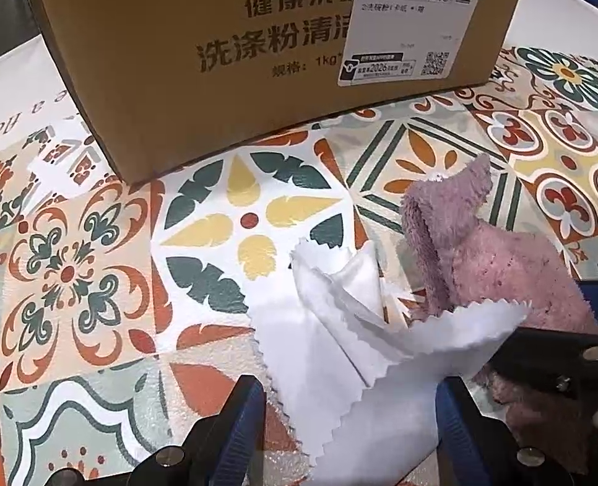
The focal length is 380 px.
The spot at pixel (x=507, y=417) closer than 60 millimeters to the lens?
No.
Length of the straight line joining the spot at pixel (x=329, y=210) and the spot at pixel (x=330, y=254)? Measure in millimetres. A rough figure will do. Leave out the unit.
23
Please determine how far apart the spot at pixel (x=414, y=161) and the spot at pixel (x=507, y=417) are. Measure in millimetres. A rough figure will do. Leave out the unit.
123
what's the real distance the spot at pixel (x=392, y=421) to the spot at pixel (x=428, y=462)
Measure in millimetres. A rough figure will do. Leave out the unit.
21
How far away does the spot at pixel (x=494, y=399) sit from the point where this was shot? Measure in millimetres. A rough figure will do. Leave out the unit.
112
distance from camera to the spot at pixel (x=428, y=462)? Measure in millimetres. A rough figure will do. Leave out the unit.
103
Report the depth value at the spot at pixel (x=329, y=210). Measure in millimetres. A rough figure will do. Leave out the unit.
162
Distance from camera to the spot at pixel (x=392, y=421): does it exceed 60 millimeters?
Yes.
